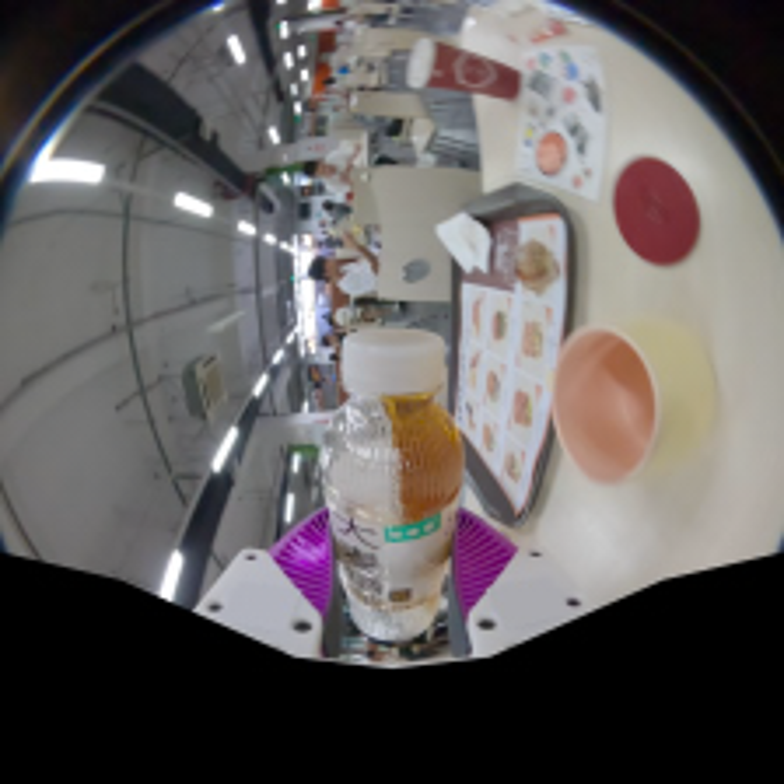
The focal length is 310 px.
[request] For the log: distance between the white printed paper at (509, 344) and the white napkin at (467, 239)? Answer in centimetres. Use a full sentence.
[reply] The estimated distance from the white napkin at (467, 239) to the white printed paper at (509, 344) is 16.7 centimetres.
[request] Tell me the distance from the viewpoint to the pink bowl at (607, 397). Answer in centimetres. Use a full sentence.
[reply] The distance from the camera to the pink bowl at (607, 397) comes out to 17.7 centimetres.
